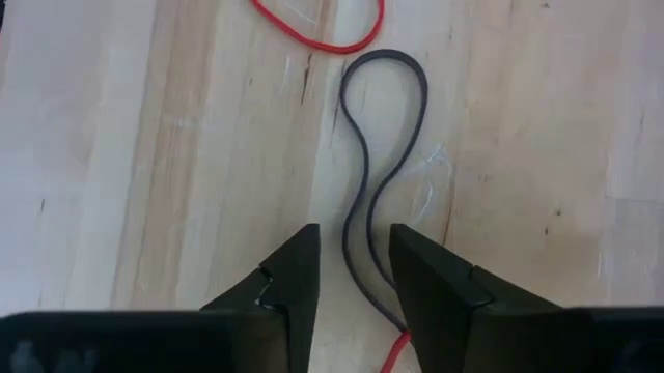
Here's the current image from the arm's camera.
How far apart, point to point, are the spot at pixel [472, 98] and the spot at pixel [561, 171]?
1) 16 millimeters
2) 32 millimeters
2) 32 millimeters
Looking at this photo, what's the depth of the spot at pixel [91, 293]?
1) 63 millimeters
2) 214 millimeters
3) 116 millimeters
3) 116 millimeters
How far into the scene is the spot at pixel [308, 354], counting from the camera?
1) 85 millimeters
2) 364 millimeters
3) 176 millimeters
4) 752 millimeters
1) 85 millimeters
